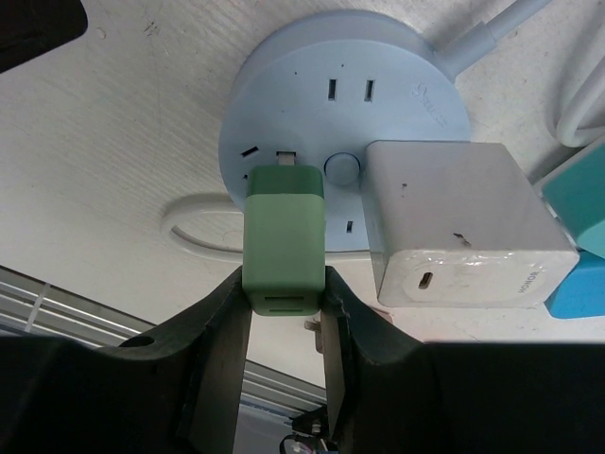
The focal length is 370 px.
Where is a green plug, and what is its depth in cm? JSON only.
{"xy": [285, 218], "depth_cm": 12.0}
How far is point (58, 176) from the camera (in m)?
0.191
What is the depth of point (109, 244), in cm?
22.7
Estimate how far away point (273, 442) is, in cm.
46.2
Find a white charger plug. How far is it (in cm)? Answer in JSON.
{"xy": [463, 235], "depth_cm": 10.4}
